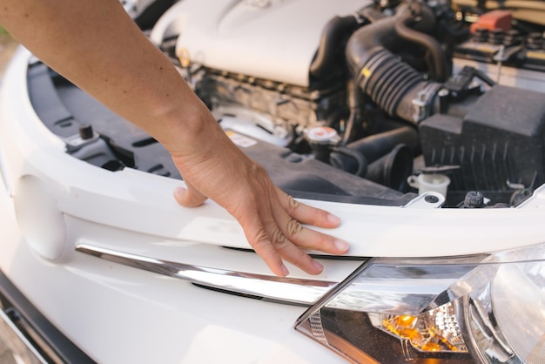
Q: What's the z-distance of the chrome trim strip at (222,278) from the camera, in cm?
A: About 106.4 cm from the camera.
